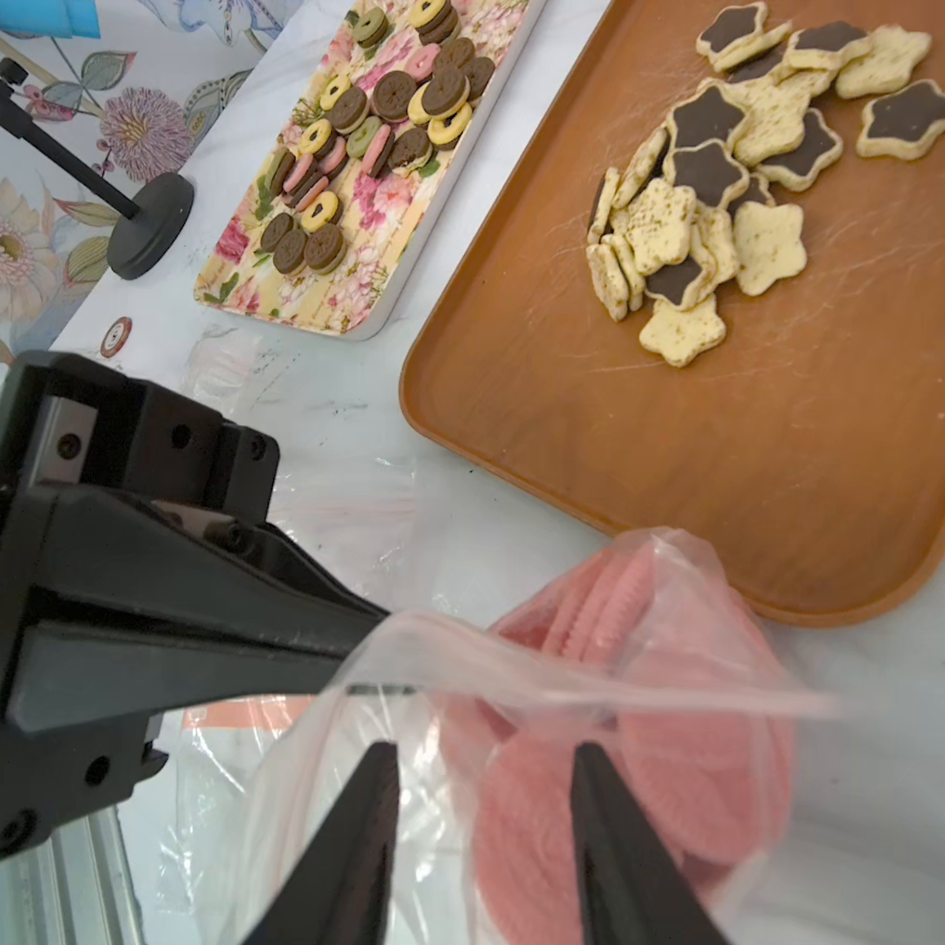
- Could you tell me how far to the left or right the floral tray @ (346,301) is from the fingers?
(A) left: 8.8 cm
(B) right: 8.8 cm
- A
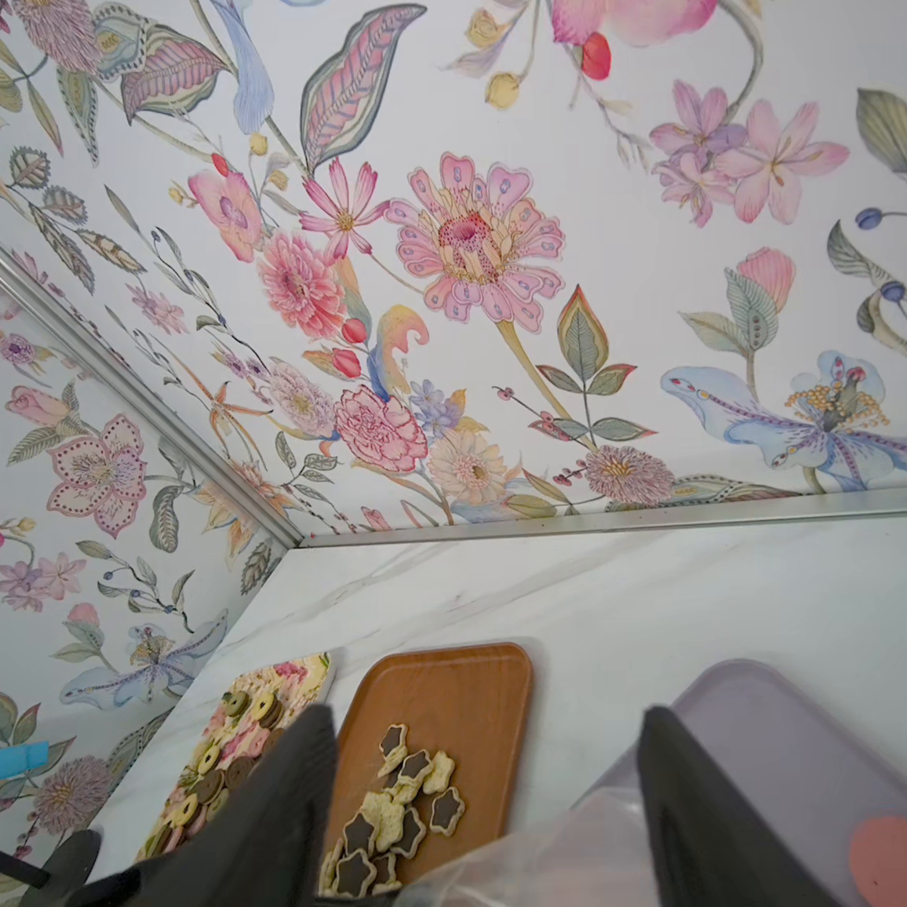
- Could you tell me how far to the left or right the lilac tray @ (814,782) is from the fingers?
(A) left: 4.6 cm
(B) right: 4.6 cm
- B
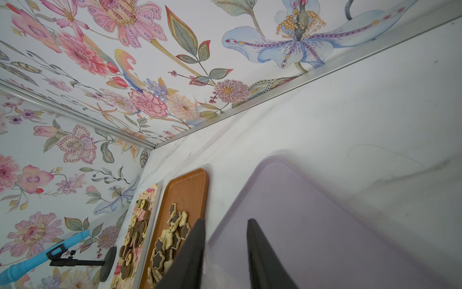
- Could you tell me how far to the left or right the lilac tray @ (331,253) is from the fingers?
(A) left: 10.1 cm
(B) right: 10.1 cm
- B
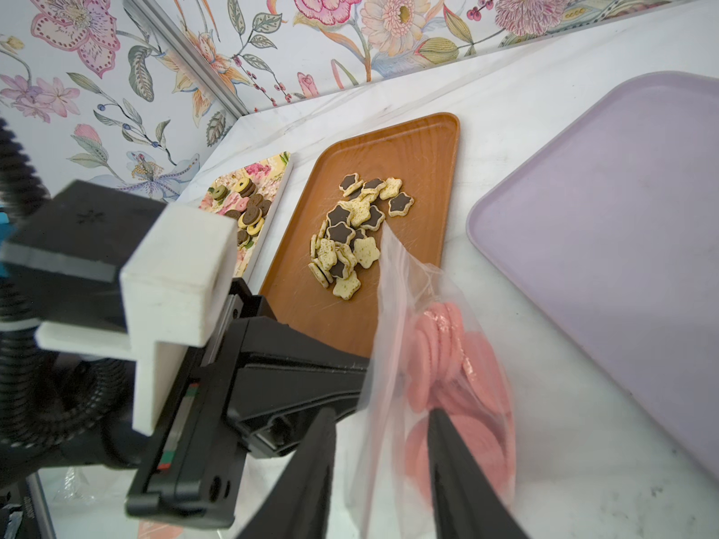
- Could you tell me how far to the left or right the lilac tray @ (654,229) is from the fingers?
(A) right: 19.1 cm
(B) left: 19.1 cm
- A
